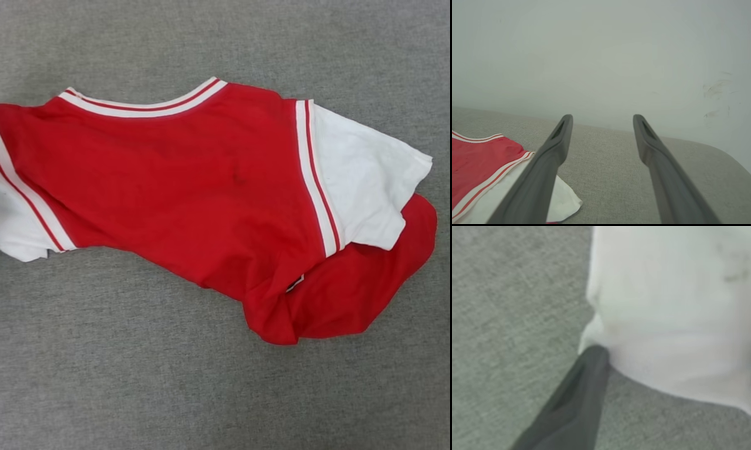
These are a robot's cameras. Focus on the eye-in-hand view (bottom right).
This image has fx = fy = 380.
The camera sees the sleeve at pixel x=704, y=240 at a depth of 8.9 cm.
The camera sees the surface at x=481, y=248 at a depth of 10.1 cm.
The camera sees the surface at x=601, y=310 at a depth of 9.7 cm.
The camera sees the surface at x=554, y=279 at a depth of 9.7 cm.
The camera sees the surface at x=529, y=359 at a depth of 10.4 cm.
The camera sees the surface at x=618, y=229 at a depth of 9.4 cm.
